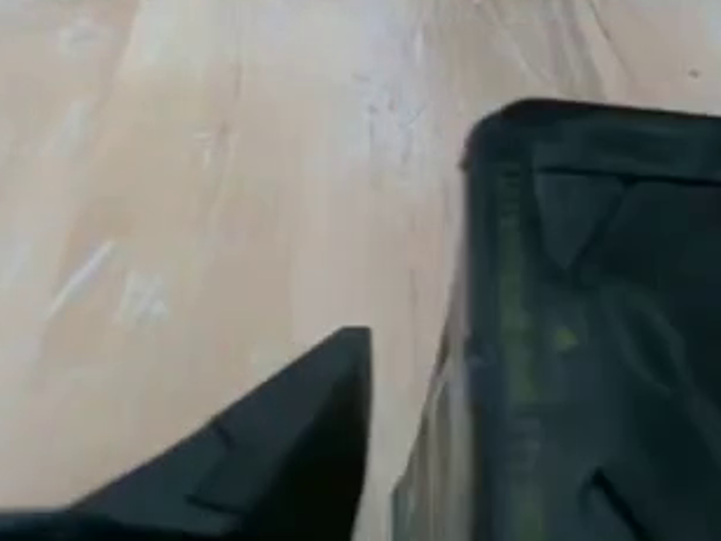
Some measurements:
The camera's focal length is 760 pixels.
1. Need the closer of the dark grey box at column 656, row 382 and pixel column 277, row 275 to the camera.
the dark grey box at column 656, row 382
